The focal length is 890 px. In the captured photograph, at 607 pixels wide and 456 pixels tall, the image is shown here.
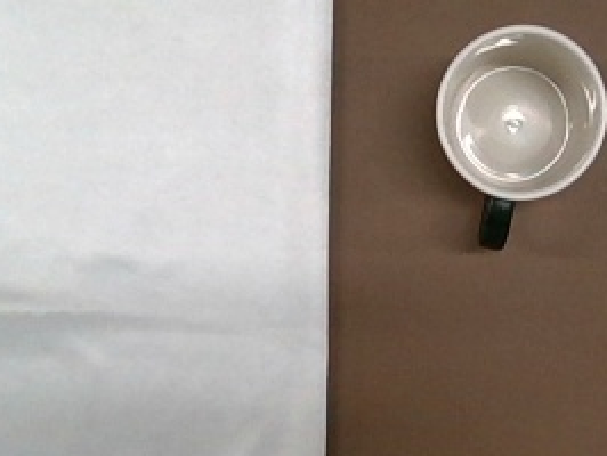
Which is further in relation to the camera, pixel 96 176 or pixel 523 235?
pixel 96 176

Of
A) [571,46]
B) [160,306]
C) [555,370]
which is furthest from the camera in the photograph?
[160,306]

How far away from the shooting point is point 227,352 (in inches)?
23.85

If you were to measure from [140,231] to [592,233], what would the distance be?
0.298m

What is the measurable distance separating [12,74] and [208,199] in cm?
15.1

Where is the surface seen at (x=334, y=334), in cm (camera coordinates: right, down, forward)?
(2.1, 7.1, 59.3)

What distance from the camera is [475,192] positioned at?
0.572m

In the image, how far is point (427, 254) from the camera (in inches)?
22.82

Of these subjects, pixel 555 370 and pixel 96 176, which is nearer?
pixel 555 370

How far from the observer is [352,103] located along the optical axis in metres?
0.586

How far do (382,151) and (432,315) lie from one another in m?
0.113

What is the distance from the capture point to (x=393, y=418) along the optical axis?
1.926ft

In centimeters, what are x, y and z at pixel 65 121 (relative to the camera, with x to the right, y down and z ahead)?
(-15.2, -6.7, 62.0)

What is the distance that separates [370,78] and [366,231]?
9.9 cm

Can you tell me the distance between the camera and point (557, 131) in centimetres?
55.3

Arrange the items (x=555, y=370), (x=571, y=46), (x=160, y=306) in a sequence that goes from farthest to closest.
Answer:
(x=160, y=306) → (x=555, y=370) → (x=571, y=46)

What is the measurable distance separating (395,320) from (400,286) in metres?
0.023

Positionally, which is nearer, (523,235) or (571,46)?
(571,46)

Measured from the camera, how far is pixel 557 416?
565mm

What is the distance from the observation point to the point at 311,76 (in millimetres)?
589

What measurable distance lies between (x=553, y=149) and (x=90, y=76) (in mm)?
304

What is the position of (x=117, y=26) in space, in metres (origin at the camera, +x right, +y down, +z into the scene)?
(-0.116, -0.128, 0.610)

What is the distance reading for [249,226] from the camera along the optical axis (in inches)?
23.61
